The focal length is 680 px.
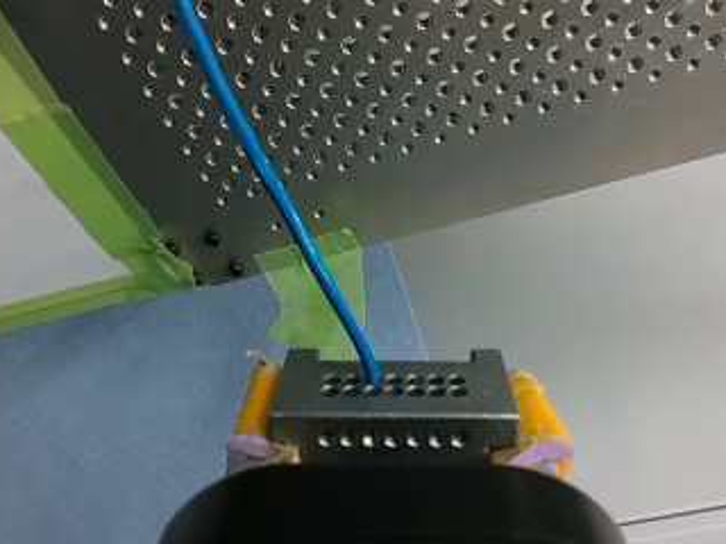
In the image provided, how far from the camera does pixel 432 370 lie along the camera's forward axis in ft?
0.398

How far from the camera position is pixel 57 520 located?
2.193 ft

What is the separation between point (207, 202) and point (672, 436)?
0.593 m

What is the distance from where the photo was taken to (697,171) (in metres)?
0.750

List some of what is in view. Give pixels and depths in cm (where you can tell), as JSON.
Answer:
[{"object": "grey perforated block connector", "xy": [391, 393], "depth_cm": 11.6}, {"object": "blue cable", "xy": [271, 189]}]

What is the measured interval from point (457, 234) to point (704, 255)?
0.971ft

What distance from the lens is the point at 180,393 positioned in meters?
0.639

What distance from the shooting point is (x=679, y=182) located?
0.765 m

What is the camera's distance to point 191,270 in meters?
0.468

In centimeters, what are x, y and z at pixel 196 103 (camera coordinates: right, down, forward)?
(-9.1, -9.2, 38.1)

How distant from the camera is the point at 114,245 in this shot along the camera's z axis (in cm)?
45.8

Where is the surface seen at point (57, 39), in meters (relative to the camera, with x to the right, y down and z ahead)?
(-0.154, -0.117, 0.355)

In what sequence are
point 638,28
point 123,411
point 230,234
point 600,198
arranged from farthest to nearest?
point 600,198, point 123,411, point 230,234, point 638,28

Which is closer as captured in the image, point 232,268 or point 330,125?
point 330,125

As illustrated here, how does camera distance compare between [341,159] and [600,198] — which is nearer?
[341,159]

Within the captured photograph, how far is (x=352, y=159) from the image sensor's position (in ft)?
1.340

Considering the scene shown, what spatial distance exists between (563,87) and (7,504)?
621 mm

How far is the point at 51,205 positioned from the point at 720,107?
0.403 meters
